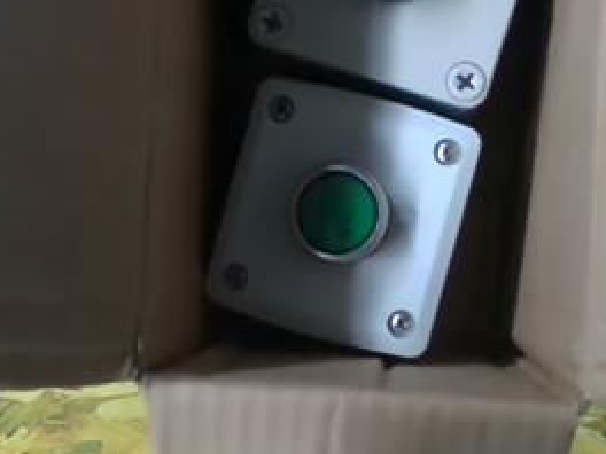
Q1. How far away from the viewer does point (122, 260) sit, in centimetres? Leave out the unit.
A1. 24.3

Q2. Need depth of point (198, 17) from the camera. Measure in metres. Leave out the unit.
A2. 0.289

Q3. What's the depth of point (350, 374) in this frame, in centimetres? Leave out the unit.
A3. 27.1

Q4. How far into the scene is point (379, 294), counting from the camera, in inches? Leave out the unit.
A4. 11.8

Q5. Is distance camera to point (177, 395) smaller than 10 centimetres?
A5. No.

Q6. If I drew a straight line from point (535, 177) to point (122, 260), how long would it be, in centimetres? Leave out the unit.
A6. 13.8

